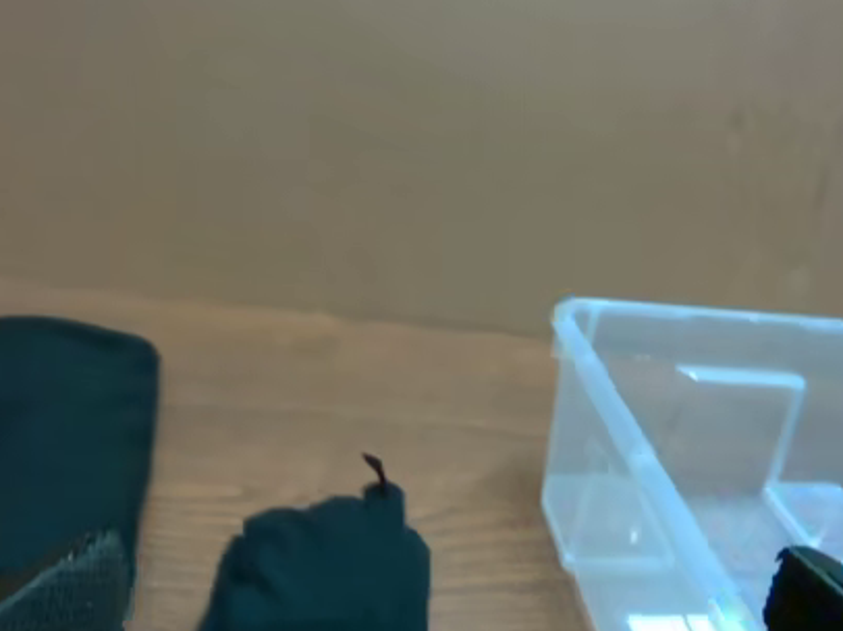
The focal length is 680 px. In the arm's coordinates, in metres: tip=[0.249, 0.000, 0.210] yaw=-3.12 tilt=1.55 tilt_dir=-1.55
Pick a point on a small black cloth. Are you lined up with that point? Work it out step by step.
Small black cloth: pixel (314, 600)
Where the gripper would land if lowered vertically: below the picture
Offset right in the picture ≈ -0.032 m
Offset up in the picture ≈ 0.150 m
Picture right, in the arm's axes = (cos(yaw), sin(yaw)) = (cos(-3.12), sin(-3.12)) = (-1.000, -0.022)
Picture up, in the arm's axes = (-sin(yaw), cos(yaw)) = (0.022, -1.000)
Move = offset right · picture right + offset up · picture up = -0.032 · (-1.000, -0.022) + 0.150 · (0.022, -1.000) = (0.035, -0.149) m
New position = tip + move = (0.249, 0.000) + (0.035, -0.149) = (0.284, -0.149) m
Distance to move = √(0.035² + (-0.149)²) = 0.153 m
Lined up (within 0.02 m)? 0.153 ≥ 0.02, so no
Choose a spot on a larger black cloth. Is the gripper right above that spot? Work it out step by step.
Larger black cloth: pixel (7, 445)
Where the gripper would land if lowered vertically: below the picture
Offset right in the picture ≈ -0.209 m
Offset up in the picture ≈ 0.219 m
Picture right, in the arm's axes = (cos(yaw), sin(yaw)) = (cos(-3.12), sin(-3.12)) = (-1.000, -0.022)
Picture up, in the arm's axes = (-sin(yaw), cos(yaw)) = (0.022, -1.000)
Move = offset right · picture right + offset up · picture up = -0.209 · (-1.000, -0.022) + 0.219 · (0.022, -1.000) = (0.214, -0.214) m
New position = tip + move = (0.249, 0.000) + (0.214, -0.214) = (0.463, -0.214) m
Distance to move = √(0.214² + (-0.214)²) = 0.303 m
Lined up (within 0.02 m)? 0.303 ≥ 0.02, so no
